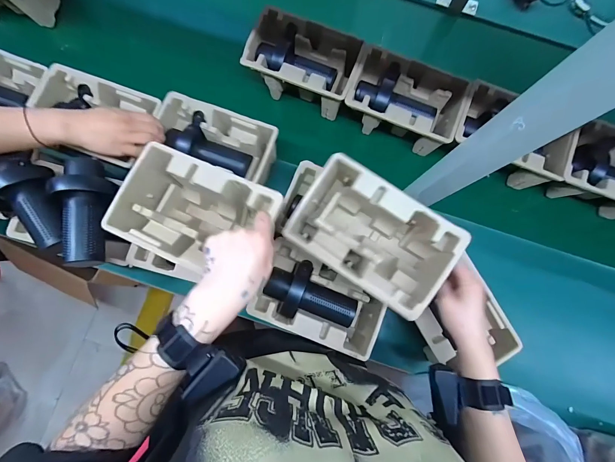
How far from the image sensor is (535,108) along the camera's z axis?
0.864 feet

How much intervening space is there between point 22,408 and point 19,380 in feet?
0.395

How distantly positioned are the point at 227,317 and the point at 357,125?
1.725ft

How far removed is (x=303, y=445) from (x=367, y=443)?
55 mm

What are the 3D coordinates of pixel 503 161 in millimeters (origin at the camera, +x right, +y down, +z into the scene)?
(222, -78, 329)

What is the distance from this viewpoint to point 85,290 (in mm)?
962

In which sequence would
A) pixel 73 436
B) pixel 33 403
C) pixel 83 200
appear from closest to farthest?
1. pixel 73 436
2. pixel 83 200
3. pixel 33 403

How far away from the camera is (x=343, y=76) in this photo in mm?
622

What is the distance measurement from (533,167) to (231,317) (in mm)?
606

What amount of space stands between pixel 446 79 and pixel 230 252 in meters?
0.539

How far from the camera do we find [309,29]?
1.983 ft

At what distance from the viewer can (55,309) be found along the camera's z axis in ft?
4.339

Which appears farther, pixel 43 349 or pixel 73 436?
pixel 43 349

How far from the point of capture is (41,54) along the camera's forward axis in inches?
28.29

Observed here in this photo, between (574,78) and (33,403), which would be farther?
(33,403)

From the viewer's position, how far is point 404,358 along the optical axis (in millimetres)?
603

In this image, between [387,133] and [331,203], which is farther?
[387,133]

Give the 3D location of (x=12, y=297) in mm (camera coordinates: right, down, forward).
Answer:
(-1338, 303, 1316)

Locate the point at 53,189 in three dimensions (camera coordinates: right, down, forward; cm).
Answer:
(-38.9, -6.3, 44.4)

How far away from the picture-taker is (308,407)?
0.260 meters

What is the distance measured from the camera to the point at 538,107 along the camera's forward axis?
0.260 meters

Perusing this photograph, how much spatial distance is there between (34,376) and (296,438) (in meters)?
1.721

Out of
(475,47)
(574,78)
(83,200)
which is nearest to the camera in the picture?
(574,78)
